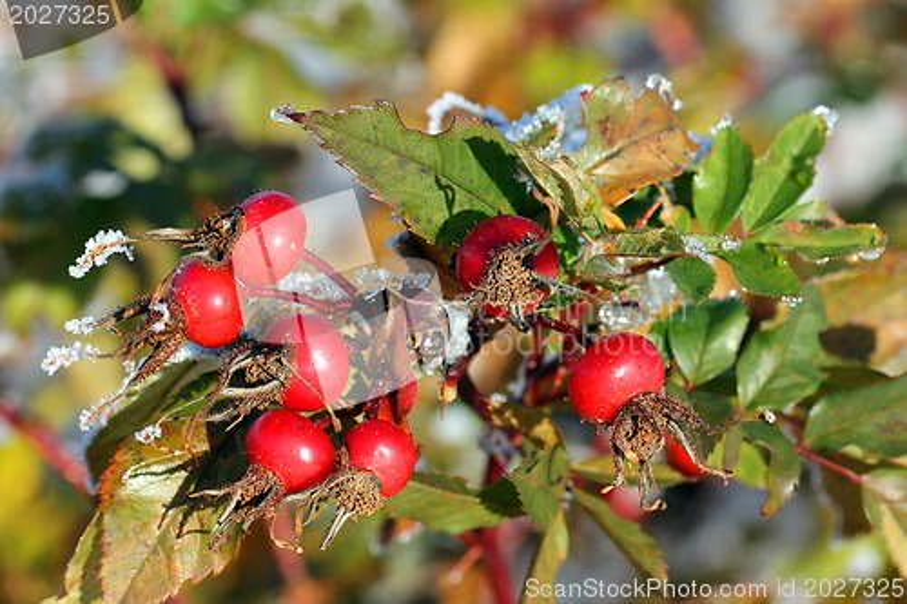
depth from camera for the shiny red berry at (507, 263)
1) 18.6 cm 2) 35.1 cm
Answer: 1) 18.6 cm
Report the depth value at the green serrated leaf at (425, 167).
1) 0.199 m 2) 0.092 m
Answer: 1) 0.199 m
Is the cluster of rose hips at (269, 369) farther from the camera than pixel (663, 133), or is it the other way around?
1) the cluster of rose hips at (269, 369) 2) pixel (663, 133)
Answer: 2) pixel (663, 133)
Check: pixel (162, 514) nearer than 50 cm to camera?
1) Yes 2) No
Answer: 1) Yes
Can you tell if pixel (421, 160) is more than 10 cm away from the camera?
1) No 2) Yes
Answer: 2) Yes
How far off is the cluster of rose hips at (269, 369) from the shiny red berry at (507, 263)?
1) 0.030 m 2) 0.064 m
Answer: 1) 0.030 m
